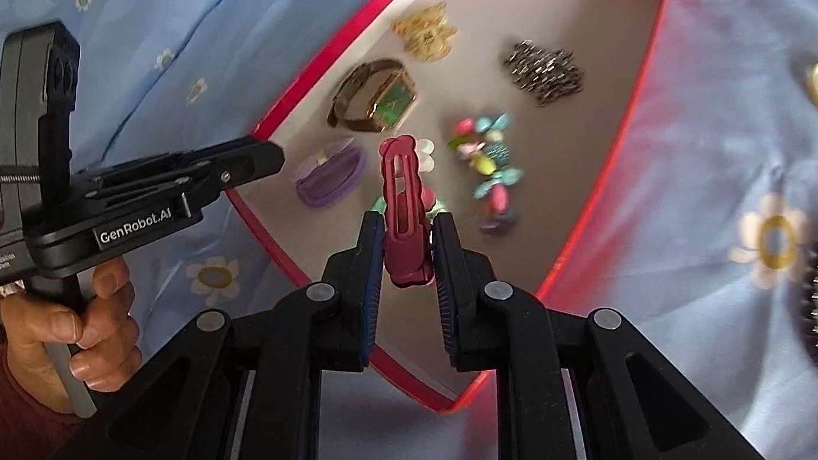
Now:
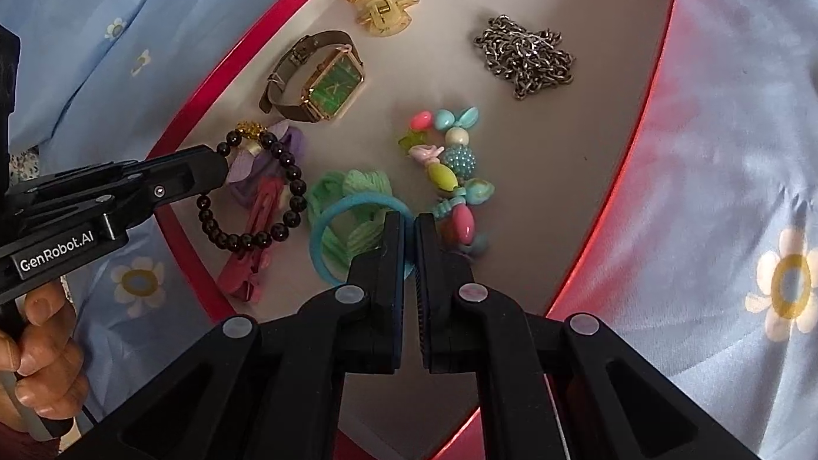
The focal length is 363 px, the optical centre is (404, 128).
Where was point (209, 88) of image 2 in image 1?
[279, 109]
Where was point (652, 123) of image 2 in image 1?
[644, 118]
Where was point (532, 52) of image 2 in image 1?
[550, 68]
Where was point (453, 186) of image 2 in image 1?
[492, 170]
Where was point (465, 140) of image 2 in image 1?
[500, 138]
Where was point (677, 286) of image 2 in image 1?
[669, 240]
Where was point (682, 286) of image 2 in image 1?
[674, 240]
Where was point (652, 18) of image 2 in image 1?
[647, 33]
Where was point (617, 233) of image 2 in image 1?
[618, 202]
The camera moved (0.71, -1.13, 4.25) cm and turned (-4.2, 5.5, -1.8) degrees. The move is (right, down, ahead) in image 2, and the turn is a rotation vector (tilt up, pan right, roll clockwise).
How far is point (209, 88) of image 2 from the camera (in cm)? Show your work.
Match in image 1: (279, 109)
Lens distortion: too large to triangulate
Depth by eye ≈ 19.8 cm
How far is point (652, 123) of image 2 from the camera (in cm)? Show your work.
Match in image 1: (644, 118)
Lens distortion: too large to triangulate
Depth by eye ≈ 12.1 cm
